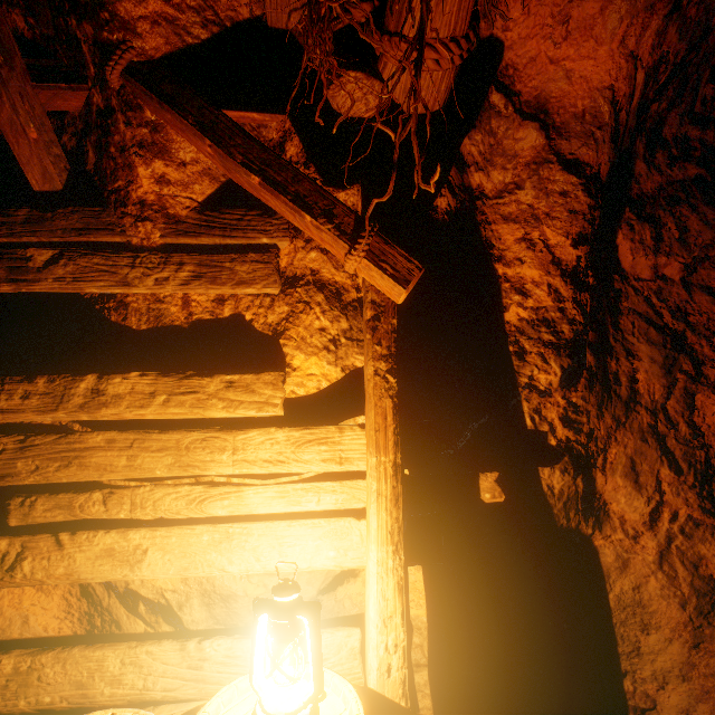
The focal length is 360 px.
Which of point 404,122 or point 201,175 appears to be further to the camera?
point 201,175

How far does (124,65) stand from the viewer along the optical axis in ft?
5.74

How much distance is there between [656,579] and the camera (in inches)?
96.5

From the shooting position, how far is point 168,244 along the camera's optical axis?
2.09 m

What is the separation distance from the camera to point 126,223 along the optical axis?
6.71 ft

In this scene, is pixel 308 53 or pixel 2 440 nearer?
pixel 308 53

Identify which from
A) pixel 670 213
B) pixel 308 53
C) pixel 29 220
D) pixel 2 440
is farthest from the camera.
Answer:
pixel 670 213

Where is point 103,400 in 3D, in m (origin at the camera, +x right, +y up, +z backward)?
(-1.34, -0.23, -1.89)

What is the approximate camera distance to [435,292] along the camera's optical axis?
214 centimetres

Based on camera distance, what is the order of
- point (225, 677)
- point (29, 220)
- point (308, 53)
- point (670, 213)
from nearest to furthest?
point (308, 53) < point (225, 677) < point (29, 220) < point (670, 213)

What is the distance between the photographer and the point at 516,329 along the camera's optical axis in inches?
90.7

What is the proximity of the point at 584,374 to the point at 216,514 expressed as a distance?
2378 mm

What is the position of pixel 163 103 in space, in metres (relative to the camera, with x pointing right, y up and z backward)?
(-0.95, 1.24, -1.75)

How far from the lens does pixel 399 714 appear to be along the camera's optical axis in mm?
1522

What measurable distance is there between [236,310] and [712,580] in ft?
11.8

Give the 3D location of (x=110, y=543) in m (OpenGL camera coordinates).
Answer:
(-1.24, -0.93, -1.79)

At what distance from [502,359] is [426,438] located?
770mm

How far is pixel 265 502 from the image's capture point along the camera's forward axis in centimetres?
188

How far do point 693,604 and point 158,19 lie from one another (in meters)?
4.62

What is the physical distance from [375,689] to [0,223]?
3045 mm

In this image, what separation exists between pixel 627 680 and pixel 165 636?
3.09 metres

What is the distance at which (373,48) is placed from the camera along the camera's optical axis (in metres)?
1.68

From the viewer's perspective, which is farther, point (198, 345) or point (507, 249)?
point (507, 249)
